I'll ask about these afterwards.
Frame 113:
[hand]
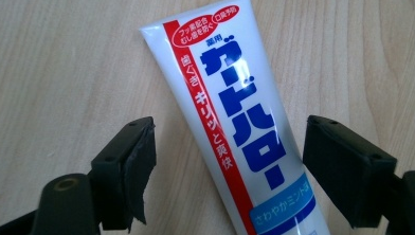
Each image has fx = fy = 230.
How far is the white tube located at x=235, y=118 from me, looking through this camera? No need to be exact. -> Somewhere near 10 cm.
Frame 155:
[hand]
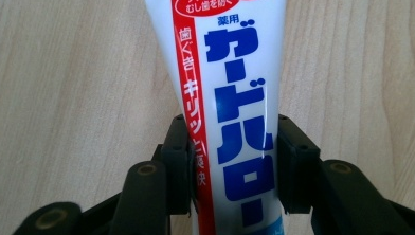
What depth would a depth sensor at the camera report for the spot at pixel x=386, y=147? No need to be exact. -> Its depth is about 12 cm.
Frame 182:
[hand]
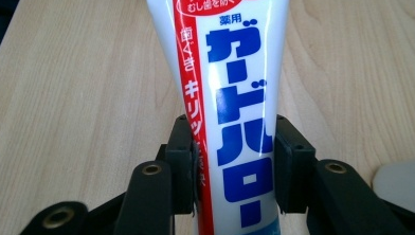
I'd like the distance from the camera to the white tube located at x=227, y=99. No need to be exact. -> About 8 cm from the camera.
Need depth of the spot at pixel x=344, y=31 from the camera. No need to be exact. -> Maybe 21 cm.
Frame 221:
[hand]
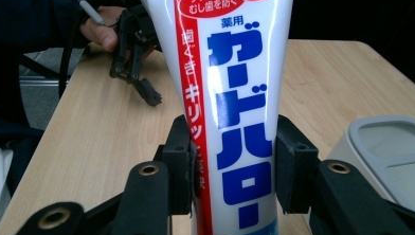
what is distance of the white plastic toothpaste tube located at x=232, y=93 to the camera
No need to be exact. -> 8 cm from the camera.
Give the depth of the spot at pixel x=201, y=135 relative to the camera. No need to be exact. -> I'd estimate 8 cm.
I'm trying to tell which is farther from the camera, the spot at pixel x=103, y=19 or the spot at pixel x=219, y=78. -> The more distant is the spot at pixel x=103, y=19.
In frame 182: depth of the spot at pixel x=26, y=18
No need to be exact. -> It's roughly 18 cm from the lens.
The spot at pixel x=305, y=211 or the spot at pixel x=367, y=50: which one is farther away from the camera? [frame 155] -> The spot at pixel x=367, y=50, it's more distant.
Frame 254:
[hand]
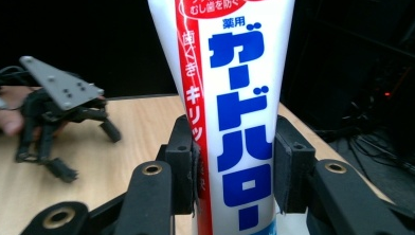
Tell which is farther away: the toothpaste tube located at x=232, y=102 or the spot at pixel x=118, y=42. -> The spot at pixel x=118, y=42 sits farther back.
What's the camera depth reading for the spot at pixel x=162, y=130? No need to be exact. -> The spot at pixel x=162, y=130 sits about 44 cm away.
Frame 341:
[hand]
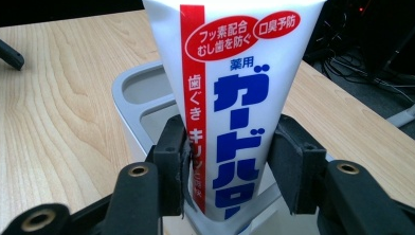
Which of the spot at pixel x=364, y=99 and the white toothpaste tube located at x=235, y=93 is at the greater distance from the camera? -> I'd go with the spot at pixel x=364, y=99.
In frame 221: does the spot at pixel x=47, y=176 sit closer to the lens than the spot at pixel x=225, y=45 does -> No
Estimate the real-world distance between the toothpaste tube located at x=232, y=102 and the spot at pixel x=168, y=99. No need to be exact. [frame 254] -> Roughly 46 cm.
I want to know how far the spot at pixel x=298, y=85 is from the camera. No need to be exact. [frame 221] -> Estimated at 39 cm.
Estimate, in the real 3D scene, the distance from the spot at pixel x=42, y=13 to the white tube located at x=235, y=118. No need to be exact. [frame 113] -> About 11 cm, straight-line.
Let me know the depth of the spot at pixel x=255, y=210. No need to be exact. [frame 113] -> Estimated at 11 cm.
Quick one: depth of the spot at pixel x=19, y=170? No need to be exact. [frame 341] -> 22 cm, roughly.
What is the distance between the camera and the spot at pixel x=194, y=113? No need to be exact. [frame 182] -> I'd estimate 8 cm.
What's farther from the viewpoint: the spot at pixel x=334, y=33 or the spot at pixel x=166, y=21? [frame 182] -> Probably the spot at pixel x=334, y=33.
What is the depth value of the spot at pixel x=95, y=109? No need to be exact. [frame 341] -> 28 cm from the camera.
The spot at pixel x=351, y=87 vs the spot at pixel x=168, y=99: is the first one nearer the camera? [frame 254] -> No
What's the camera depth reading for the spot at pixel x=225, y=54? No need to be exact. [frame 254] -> 8 cm, roughly.
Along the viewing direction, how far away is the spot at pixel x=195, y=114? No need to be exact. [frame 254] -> I'd estimate 8 cm.
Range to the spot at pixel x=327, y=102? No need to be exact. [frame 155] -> Depth: 12 cm.
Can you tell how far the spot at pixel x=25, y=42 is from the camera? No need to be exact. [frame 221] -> It's roughly 35 cm from the lens.
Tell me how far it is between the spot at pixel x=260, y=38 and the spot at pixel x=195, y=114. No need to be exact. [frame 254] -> Straight line: 3 cm.
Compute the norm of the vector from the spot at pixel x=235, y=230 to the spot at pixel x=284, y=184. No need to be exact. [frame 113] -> Roughly 4 cm.
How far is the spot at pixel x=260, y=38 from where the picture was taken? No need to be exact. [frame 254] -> It's roughly 8 cm from the lens.
